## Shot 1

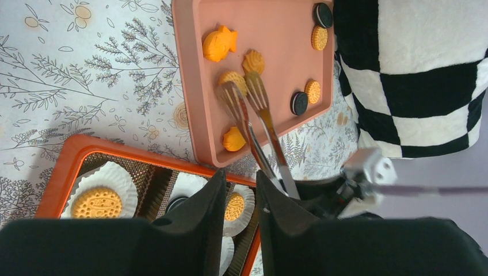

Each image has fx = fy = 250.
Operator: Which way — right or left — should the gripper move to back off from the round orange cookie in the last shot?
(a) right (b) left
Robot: (a) right
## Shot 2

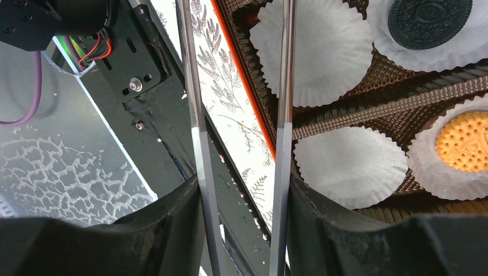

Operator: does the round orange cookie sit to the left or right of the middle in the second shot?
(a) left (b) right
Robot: (b) right
